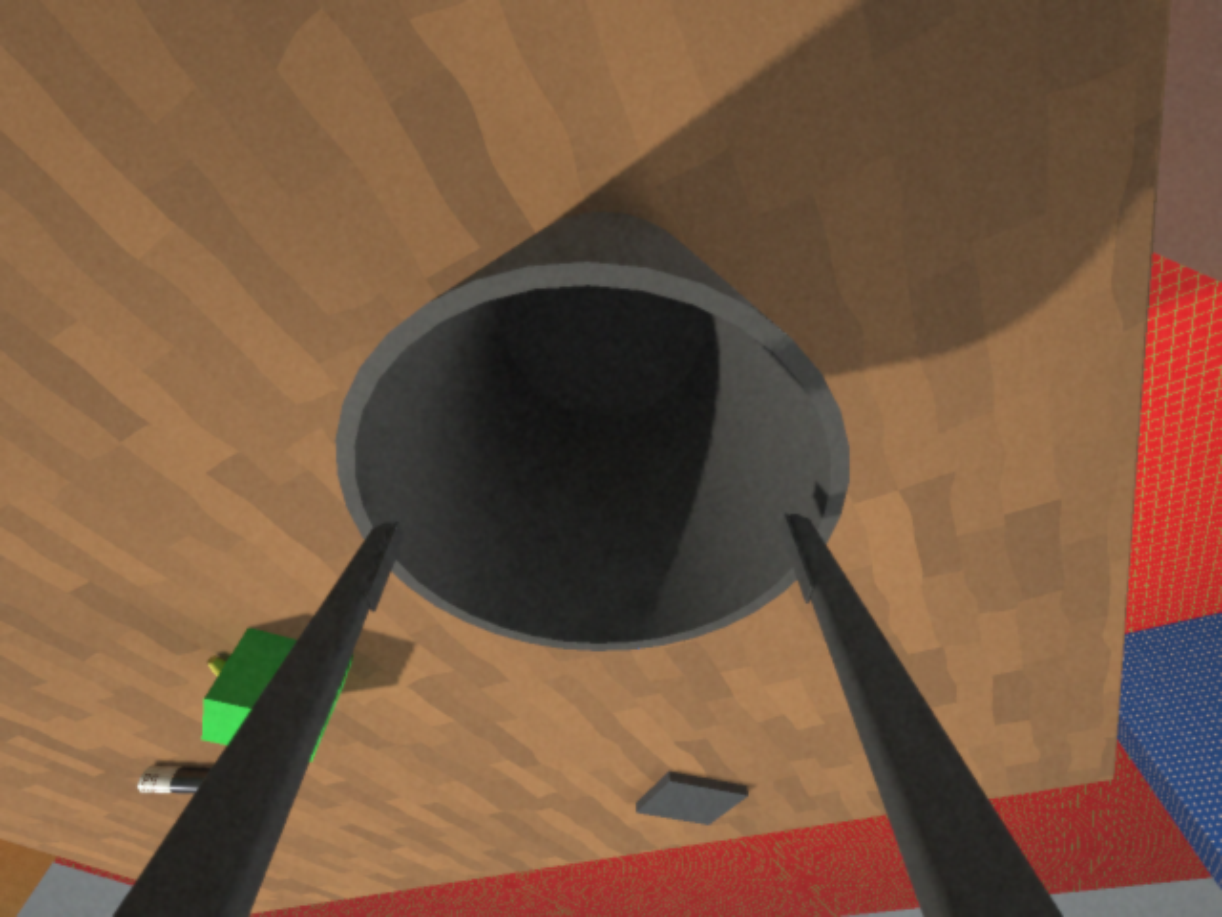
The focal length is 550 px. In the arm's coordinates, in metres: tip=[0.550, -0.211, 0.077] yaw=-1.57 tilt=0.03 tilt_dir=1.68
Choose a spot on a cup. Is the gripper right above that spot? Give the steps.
Cup: pixel (592, 444)
Going straight down, the gripper lands at: (603, 337)
Error right in the picture ≈ -0.003 m
Error up in the picture ≈ -0.029 m
Picture right, in the arm's axes = (cos(yaw), sin(yaw)) = (cos(-1.57), sin(-1.57)) = (0.001, -1.000)
Picture up, in the arm's axes = (-sin(yaw), cos(yaw)) = (1.000, 0.001)
Move = error right · picture right + error up · picture up = -0.003 · (0.001, -1.000) + (-0.029) · (1.000, 0.001) = (-0.029, 0.003) m
New position = tip + move = (0.550, -0.211) + (-0.029, 0.003) = (0.521, -0.208) m
Length of the move = √((-0.029)² + 0.003²) = 0.029 m
Lined up (within 0.02 m)? 0.029 ≥ 0.02, so no
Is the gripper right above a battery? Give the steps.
Battery: pixel (172, 780)
Going straight down, the gripper lands at: (603, 337)
Error right in the picture ≈ -0.268 m
Error up in the picture ≈ -0.289 m
Picture right, in the arm's axes = (cos(yaw), sin(yaw)) = (cos(-1.57), sin(-1.57)) = (0.001, -1.000)
Picture up, in the arm's axes = (-sin(yaw), cos(yaw)) = (1.000, 0.001)
Move = error right · picture right + error up · picture up = -0.268 · (0.001, -1.000) + (-0.289) · (1.000, 0.001) = (-0.289, 0.268) m
New position = tip + move = (0.550, -0.211) + (-0.289, 0.268) = (0.261, 0.057) m
Length of the move = √((-0.289)² + 0.268²) = 0.394 m
Lined up (within 0.02 m)? 0.394 ≥ 0.02, so no
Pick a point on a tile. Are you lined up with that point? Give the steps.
Tile: pixel (690, 797)
Going straight down, the gripper lands at: (603, 337)
Error right in the picture ≈ 0.048 m
Error up in the picture ≈ -0.315 m
Picture right, in the arm's axes = (cos(yaw), sin(yaw)) = (cos(-1.57), sin(-1.57)) = (0.001, -1.000)
Picture up, in the arm's axes = (-sin(yaw), cos(yaw)) = (1.000, 0.001)
Move = error right · picture right + error up · picture up = 0.048 · (0.001, -1.000) + (-0.315) · (1.000, 0.001) = (-0.315, -0.048) m
New position = tip + move = (0.550, -0.211) + (-0.315, -0.048) = (0.235, -0.259) m
Length of the move = √((-0.315)² + (-0.048)²) = 0.319 m
Lined up (within 0.02 m)? 0.319 ≥ 0.02, so no
